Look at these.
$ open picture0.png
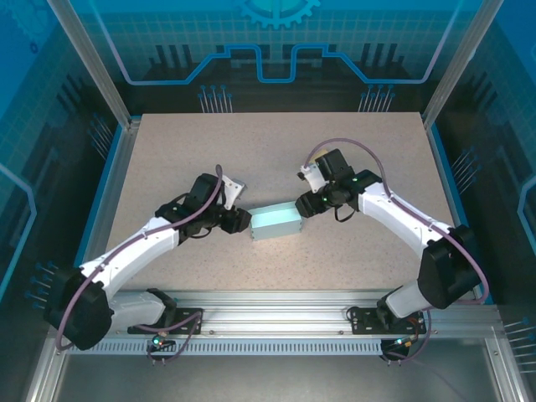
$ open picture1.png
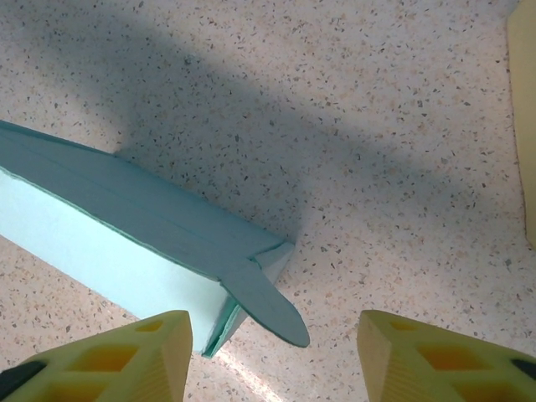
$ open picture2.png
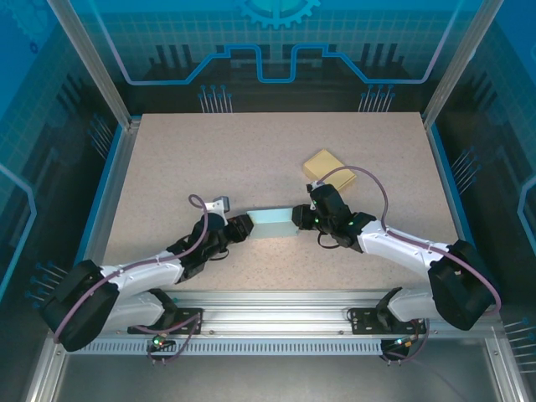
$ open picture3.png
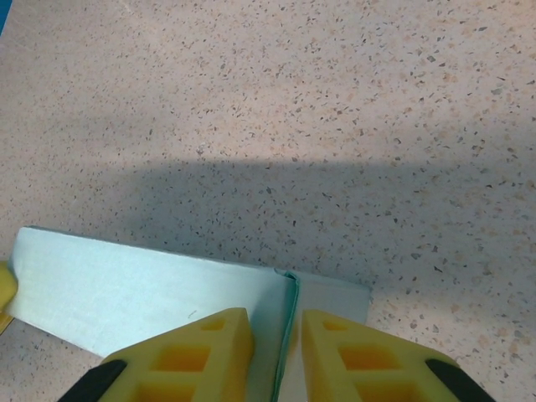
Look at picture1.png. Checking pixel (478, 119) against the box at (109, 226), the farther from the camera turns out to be pixel (478, 119).
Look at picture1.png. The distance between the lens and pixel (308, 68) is 23 cm.
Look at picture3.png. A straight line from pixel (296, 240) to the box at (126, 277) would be 11 cm long.
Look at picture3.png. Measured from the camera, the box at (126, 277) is 12 cm away.
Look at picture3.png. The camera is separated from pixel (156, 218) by 26 cm.
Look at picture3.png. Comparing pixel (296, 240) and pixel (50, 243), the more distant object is pixel (296, 240).
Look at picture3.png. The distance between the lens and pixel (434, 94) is 18 cm.
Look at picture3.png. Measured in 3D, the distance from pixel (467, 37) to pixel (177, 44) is 23 cm.
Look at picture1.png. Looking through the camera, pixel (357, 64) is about 22 cm away.
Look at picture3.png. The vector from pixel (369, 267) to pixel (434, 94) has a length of 10 cm.
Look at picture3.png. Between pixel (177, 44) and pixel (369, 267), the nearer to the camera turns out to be pixel (369, 267).
